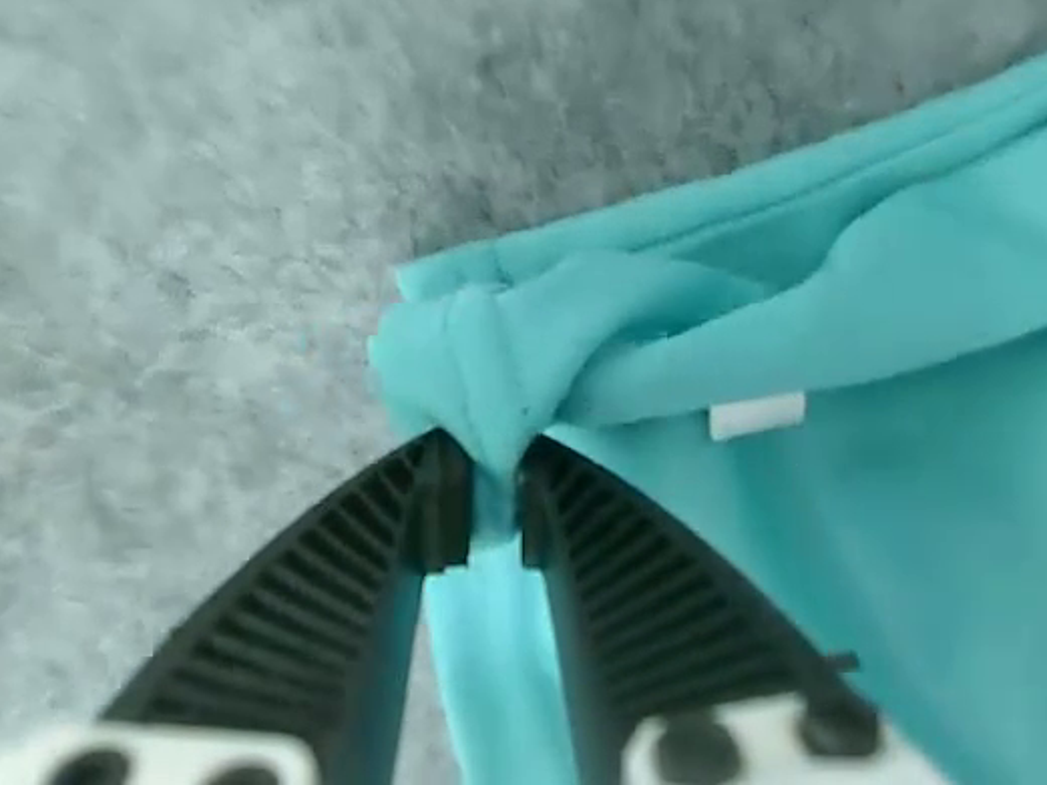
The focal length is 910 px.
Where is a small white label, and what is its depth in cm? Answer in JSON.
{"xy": [758, 416], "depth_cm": 14.5}
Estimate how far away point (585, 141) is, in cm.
16.0
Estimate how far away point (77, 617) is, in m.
0.179
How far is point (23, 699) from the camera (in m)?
0.183
